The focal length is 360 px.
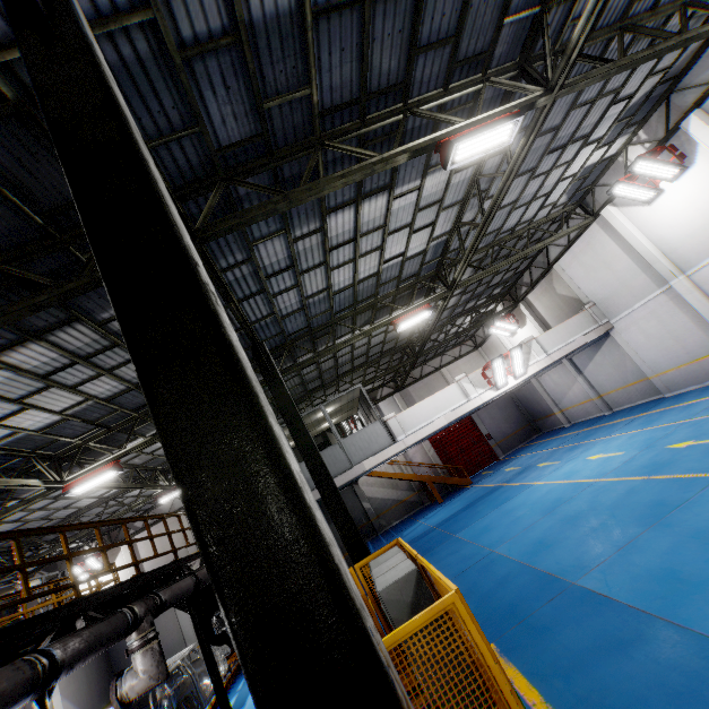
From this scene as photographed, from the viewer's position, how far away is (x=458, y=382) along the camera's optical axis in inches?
643

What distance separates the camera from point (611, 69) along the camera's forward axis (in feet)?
24.8

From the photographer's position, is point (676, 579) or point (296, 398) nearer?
point (676, 579)

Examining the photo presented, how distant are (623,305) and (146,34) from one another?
62.9ft

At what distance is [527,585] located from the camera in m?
7.66

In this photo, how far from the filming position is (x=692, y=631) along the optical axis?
14.6ft

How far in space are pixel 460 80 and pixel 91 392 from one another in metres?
11.9

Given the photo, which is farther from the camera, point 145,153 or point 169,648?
point 169,648

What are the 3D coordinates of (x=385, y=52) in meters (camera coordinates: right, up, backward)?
(0.51, 5.03, -6.07)

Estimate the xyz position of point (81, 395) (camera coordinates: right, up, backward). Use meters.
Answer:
(-7.42, -1.12, -9.81)

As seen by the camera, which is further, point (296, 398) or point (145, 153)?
point (296, 398)

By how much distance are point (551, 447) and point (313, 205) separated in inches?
758

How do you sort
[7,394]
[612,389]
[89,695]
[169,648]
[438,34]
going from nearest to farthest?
[438,34] < [7,394] < [89,695] < [169,648] < [612,389]

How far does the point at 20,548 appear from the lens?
5.76 meters

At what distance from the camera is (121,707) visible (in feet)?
20.8

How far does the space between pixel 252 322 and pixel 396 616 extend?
342 inches

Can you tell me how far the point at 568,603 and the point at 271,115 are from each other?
975cm

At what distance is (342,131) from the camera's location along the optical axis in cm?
683

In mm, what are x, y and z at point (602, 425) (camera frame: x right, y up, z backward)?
(12594, -3639, -18448)

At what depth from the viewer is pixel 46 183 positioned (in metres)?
5.20

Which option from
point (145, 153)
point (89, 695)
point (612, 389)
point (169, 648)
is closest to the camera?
point (145, 153)

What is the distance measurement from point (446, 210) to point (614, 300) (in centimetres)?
1086

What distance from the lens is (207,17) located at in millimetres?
4542
